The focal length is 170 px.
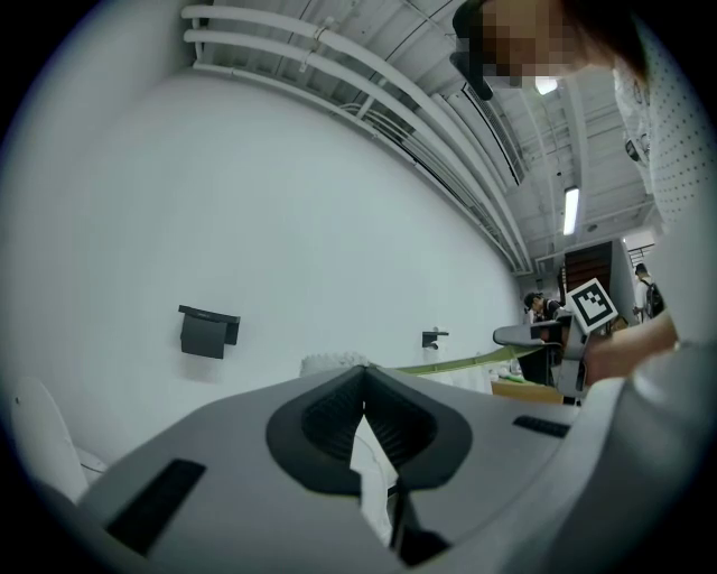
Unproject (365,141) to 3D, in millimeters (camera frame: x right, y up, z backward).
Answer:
(35, 1103, -1060)

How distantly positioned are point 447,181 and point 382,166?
2.968ft

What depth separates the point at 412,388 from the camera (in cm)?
7.4

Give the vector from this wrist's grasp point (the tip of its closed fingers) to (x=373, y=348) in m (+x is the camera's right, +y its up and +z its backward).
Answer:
(0.051, -0.241, -0.661)

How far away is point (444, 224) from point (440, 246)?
0.303 metres

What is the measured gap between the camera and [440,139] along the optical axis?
3.401ft

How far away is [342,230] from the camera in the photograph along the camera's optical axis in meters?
0.793

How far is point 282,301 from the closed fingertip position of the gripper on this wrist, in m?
0.564

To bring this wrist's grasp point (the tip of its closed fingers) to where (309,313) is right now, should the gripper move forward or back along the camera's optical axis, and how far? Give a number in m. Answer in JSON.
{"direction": "forward", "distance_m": 0.528}

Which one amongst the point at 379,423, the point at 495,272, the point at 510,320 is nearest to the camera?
the point at 379,423

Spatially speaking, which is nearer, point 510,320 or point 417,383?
point 417,383

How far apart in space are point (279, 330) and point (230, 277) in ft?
0.838

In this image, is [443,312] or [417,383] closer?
[417,383]

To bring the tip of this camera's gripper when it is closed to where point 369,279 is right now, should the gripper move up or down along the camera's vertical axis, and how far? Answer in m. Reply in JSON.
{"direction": "up", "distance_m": 0.085}

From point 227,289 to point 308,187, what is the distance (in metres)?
0.578

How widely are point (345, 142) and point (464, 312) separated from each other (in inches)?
64.50

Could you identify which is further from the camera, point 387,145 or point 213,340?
point 387,145

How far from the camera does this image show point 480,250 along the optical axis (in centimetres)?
198.1

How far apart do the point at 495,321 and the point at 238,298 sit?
8.810 feet

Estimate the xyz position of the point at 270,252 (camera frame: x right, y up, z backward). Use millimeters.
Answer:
(-345, 127, -593)

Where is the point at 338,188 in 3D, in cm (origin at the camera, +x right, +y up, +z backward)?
(-11.9, 52.2, -83.0)

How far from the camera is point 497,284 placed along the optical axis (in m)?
2.261

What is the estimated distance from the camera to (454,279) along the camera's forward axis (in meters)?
1.354

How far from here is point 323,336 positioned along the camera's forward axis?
0.650m

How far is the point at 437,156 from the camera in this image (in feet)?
4.094

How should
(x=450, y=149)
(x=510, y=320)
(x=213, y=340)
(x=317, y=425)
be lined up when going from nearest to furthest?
(x=317, y=425) → (x=213, y=340) → (x=450, y=149) → (x=510, y=320)

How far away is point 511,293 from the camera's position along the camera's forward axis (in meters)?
2.899
